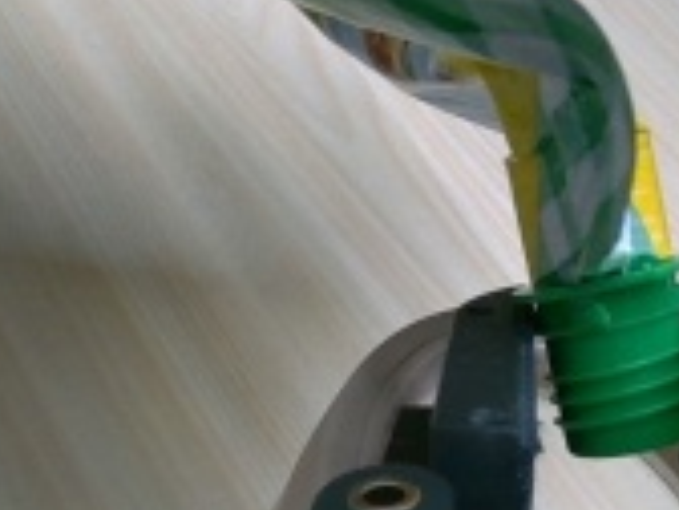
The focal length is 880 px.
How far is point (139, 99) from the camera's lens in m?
0.292

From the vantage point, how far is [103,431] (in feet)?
0.682

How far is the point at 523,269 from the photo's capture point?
0.300 meters

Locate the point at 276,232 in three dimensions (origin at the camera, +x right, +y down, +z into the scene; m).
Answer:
(-0.017, -0.006, 0.272)

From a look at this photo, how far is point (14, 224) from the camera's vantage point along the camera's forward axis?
24.1 centimetres

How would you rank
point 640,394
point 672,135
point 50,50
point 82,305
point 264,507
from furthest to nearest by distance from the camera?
point 672,135 → point 50,50 → point 82,305 → point 264,507 → point 640,394

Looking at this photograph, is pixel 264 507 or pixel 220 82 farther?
pixel 220 82

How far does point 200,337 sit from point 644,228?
153mm

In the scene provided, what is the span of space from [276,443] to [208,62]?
0.498ft

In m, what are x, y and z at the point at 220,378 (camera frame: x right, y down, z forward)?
(-0.028, 0.031, 0.228)

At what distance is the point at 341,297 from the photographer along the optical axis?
26.2 cm

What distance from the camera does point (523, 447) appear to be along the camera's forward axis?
75mm

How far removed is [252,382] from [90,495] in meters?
0.049

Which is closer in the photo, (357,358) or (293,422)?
(293,422)

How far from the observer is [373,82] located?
350 mm

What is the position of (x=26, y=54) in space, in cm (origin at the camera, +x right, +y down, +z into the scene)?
(-9.0, -5.9, 28.8)

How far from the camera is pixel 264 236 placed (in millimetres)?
269

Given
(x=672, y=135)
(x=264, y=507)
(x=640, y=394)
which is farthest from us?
(x=672, y=135)

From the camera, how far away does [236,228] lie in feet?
0.876

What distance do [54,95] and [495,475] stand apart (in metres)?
0.234

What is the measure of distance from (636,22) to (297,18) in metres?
0.245

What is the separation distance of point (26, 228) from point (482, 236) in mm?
142

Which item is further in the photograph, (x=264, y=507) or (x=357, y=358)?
(x=357, y=358)
